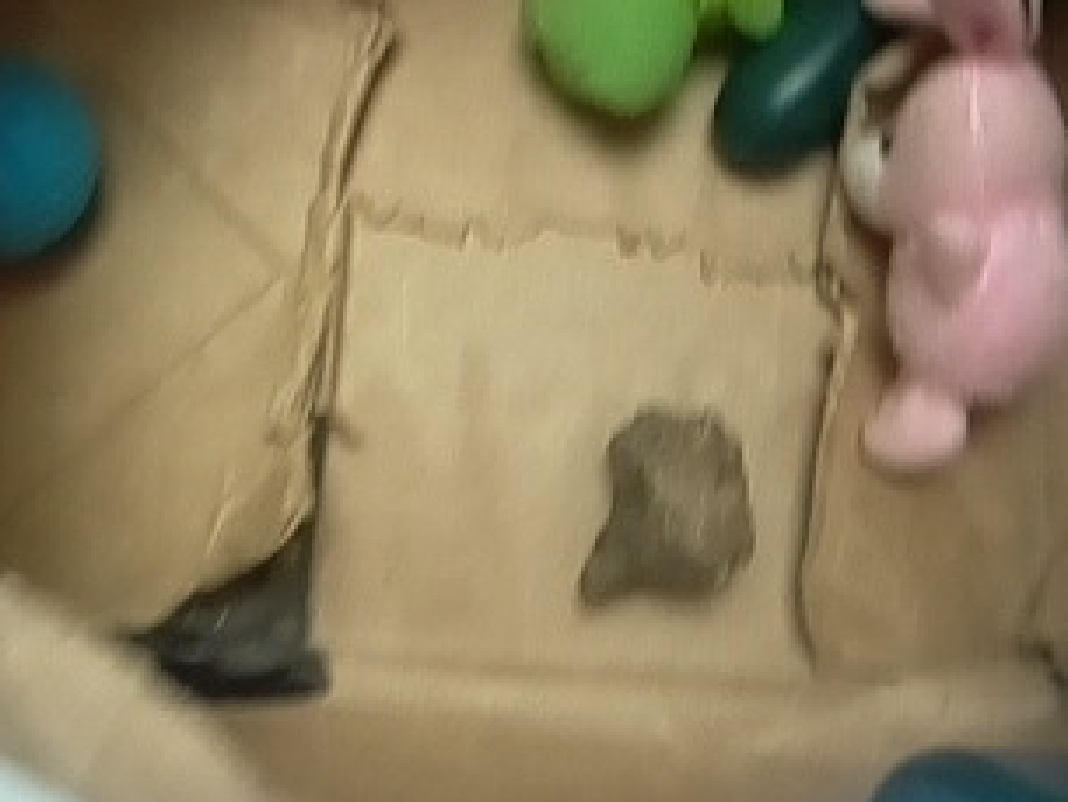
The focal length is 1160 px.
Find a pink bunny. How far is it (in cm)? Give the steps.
Pixel: (964, 180)
Edges: (849, 193), (1059, 176)
Size in pixels = √((1059 - 849)² + (193 - 176)²) = 211 px
Actual size ≈ 3.8 cm
Depth = focal length × actual size / size in pixels = 1160 × 3.8 / 211 = 20.9 cm
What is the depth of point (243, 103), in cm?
24.9
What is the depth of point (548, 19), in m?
0.227
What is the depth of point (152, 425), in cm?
24.5
